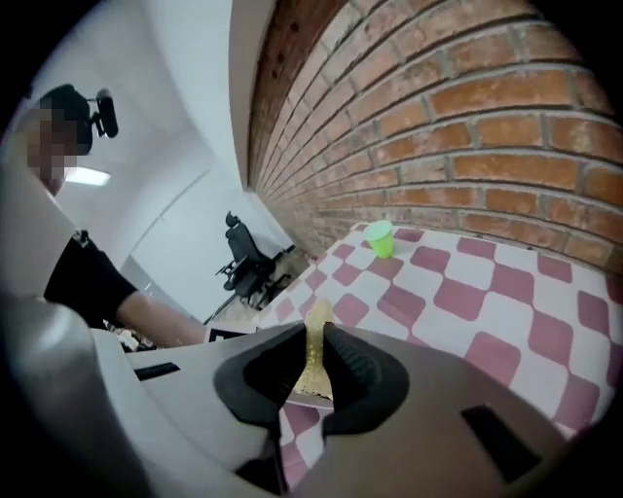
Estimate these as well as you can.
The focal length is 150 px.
the surface at (x=179, y=270) distance from lens: 2.3 meters.
the surface at (x=311, y=135) or the surface at (x=264, y=210) in front: The surface at (x=311, y=135).
depth of the surface at (x=288, y=249): 2.9 meters.
depth of the surface at (x=301, y=205): 1.0 meters.
depth at the surface at (x=250, y=215): 2.6 meters.
depth at the surface at (x=293, y=328): 0.1 meters.
